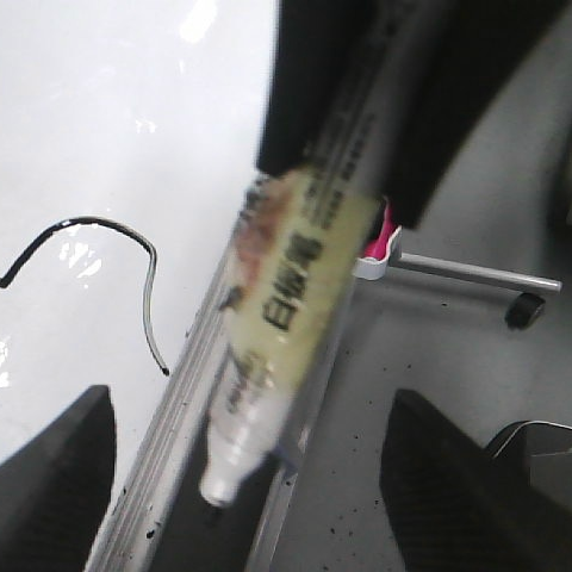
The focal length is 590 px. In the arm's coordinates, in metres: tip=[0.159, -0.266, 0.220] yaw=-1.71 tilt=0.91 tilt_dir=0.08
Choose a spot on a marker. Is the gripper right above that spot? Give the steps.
Marker: pixel (304, 223)
Where the gripper would land: (264, 445)
Error right in the picture ≈ 0.016 m
Error up in the picture ≈ 0.031 m
Picture right, in the arm's axes = (cos(yaw), sin(yaw)) = (cos(-1.71), sin(-1.71)) = (-0.139, -0.990)
Picture up, in the arm's axes = (-sin(yaw), cos(yaw)) = (0.990, -0.139)
Move = error right × picture right + error up × picture up = 0.016 × (-0.139, -0.990) + 0.031 × (0.990, -0.139) = (0.028, -0.020) m
Target = tip + move = (0.159, -0.266) + (0.028, -0.020) = (0.187, -0.286) m
Distance to move = √(0.028² + (-0.020)²) = 0.034 m
Lined up (within 0.02 m)? 0.034 ≥ 0.02, so no
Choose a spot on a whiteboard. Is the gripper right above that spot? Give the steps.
Whiteboard: pixel (116, 110)
Where the gripper would land: (264, 445)
Error right in the picture ≈ -0.071 m
Error up in the picture ≈ 0.148 m
Picture right, in the arm's axes = (cos(yaw), sin(yaw)) = (cos(-1.71), sin(-1.71)) = (-0.139, -0.990)
Picture up, in the arm's axes = (-sin(yaw), cos(yaw)) = (0.990, -0.139)
Move = error right × picture right + error up × picture up = -0.071 × (-0.139, -0.990) + 0.148 × (0.990, -0.139) = (0.156, 0.050) m
Target = tip + move = (0.159, -0.266) + (0.156, 0.050) = (0.315, -0.216) m
Distance to move = √(0.156² + 0.050²) = 0.164 m
Lined up (within 0.02 m)? 0.164 ≥ 0.02, so no
